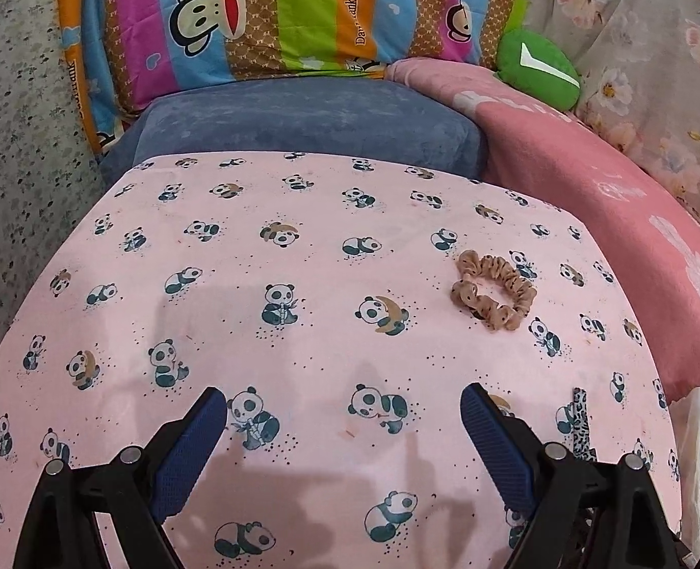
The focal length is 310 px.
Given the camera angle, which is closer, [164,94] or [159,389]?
[159,389]

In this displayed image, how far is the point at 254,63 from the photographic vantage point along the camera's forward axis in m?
0.616

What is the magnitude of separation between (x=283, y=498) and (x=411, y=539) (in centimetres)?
7.2

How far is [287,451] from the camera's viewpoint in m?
0.149

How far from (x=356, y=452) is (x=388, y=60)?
99.1cm

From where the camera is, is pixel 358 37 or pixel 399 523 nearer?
pixel 399 523

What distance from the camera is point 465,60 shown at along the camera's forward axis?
821 millimetres

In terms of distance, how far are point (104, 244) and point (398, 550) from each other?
34.7 cm

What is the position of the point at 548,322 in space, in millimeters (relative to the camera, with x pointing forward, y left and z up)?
(229, -170, -30)

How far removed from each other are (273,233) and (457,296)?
0.161 metres

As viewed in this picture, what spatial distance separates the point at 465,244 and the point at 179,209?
0.283 meters

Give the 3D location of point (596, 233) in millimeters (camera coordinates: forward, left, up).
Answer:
(395, -404, 90)

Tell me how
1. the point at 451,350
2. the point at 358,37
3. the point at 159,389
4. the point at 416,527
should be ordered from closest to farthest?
the point at 416,527, the point at 159,389, the point at 451,350, the point at 358,37

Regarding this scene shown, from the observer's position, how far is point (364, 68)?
2.524 feet

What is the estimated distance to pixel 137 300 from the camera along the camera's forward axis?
0.665 ft

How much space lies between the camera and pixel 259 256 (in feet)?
0.797

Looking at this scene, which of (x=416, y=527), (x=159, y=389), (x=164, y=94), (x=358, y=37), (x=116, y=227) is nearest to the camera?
(x=416, y=527)

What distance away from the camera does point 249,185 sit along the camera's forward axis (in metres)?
0.313

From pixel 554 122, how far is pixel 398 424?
32.72 inches

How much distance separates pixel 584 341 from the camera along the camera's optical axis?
8.61 inches

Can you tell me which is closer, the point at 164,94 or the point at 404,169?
the point at 404,169

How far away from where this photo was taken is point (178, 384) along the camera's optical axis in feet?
0.545

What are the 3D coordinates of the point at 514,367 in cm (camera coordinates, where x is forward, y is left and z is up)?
(19.7, -11.8, -5.8)
